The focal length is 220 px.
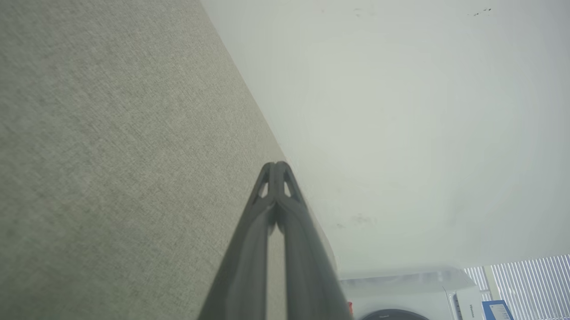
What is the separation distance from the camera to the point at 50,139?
0.119 metres

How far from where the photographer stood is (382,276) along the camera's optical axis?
3.646 feet

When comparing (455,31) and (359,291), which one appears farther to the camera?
(359,291)

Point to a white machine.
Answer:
(401, 296)

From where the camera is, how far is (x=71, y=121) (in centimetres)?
13.1

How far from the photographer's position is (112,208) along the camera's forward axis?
0.140 m

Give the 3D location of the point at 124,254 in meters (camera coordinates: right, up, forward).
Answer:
(-0.105, -0.068, 0.141)

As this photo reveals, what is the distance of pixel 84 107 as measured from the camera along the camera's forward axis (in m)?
0.139

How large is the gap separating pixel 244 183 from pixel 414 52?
0.531 meters

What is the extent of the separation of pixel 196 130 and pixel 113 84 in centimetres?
8.5

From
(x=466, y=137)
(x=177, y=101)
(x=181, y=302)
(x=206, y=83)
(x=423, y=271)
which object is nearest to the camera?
(x=181, y=302)

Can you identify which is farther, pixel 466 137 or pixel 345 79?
pixel 466 137

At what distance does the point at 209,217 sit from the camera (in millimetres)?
217

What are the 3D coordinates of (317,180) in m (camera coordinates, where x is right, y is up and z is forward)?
(0.125, -0.107, 0.794)

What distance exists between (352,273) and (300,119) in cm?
91.5

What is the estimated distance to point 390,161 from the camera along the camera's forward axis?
72.0 centimetres

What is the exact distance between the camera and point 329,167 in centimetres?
75.6

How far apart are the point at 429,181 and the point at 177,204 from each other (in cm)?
83.3
